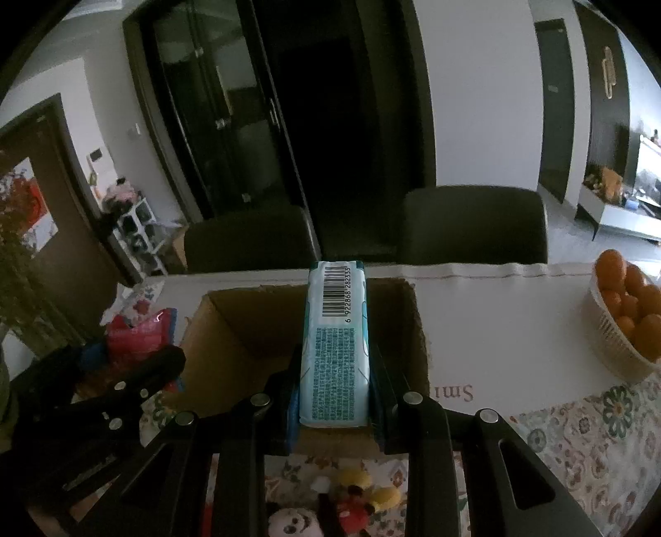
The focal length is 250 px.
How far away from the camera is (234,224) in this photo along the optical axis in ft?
1.789

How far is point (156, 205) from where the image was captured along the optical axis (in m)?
1.454

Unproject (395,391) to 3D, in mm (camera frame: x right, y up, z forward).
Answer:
(21, -38, 83)

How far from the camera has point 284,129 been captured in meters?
1.151

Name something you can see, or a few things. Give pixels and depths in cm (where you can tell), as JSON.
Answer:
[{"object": "patterned cloth", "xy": [578, 430]}, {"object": "pale blue tissue pack", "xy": [337, 343], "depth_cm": 9.6}, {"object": "red pack", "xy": [136, 331], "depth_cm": 12.3}]

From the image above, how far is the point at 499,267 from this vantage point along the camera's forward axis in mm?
423

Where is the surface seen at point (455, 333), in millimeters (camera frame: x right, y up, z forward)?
(182, -74, 350)

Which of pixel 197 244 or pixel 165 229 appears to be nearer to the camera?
pixel 197 244

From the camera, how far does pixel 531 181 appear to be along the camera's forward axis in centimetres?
97.5

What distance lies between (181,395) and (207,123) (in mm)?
1542

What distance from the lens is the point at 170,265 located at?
1.590 m

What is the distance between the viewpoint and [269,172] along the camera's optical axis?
1.358 m

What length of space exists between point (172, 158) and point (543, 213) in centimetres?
184.4

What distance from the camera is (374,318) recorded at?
27.4 centimetres

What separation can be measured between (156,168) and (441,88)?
5.606 ft

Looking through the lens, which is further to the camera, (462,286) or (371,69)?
(371,69)

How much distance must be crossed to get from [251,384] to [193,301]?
0.297 metres

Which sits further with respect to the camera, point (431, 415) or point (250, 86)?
point (250, 86)
